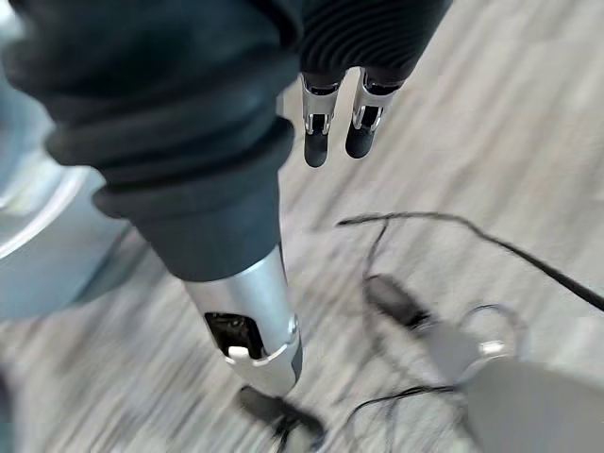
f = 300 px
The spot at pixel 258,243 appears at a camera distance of 6.8cm.
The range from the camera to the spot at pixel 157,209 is 5.5cm.
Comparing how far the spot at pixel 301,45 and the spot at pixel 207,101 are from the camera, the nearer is the spot at pixel 207,101.
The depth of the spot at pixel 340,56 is 7.6cm.
